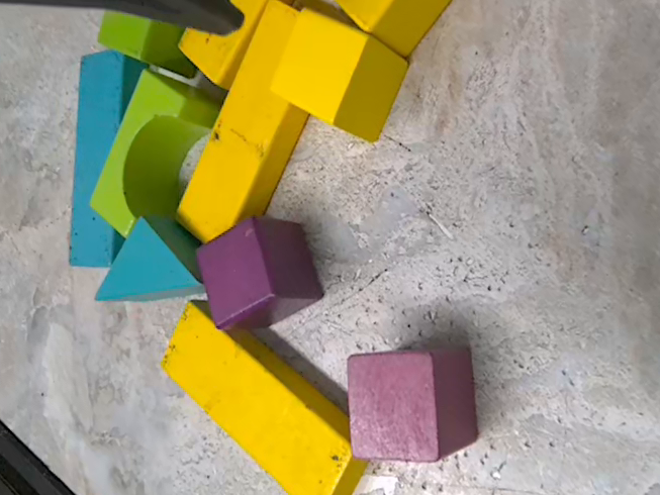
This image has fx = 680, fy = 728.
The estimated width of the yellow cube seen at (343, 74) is 4.1 cm.
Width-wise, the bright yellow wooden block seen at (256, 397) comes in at 3.3 cm.
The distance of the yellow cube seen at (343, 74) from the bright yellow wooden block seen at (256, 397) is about 11.2 cm.
